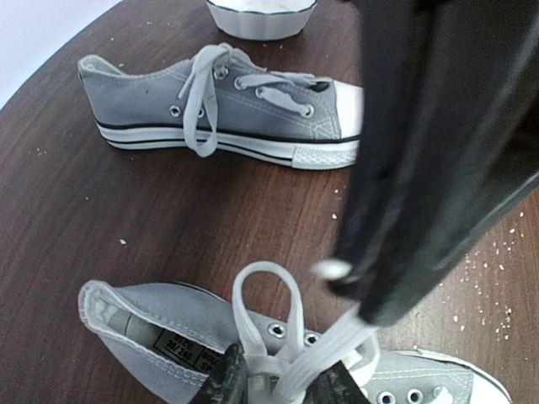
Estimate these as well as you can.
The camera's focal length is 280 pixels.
Taken left-right from the claw, the white scalloped bowl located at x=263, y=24 is located 1.9 cm to the left.
The camera is separated from the white scalloped bowl by 27.6 cm.
Aligning the fingers with the white scalloped bowl, as seen in the wrist camera, takes a vertical move of 16.7 cm up.
